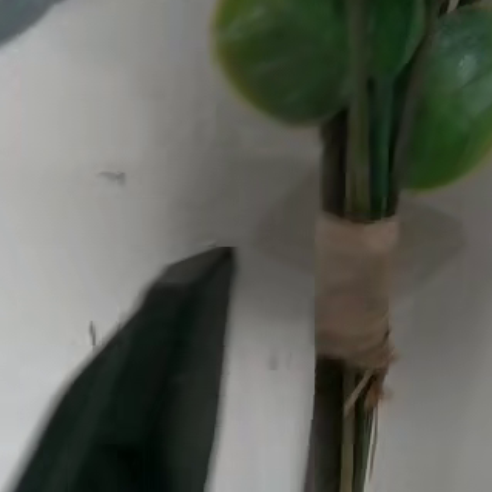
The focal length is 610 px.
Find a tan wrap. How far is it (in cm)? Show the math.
Location: (357, 290)
Opposite edges: (315, 290), (391, 294)
Apparent size = sqrt((391 - 315)^2 + (294 - 290)^2) = 76 px
Real size ≈ 1.2 cm
Distance from the camera = focal length * real size / apparent size = 610 * 1.2 / 76 = 9.6 cm
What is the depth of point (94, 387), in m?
0.070
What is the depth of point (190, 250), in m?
0.107
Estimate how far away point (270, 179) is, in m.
0.106
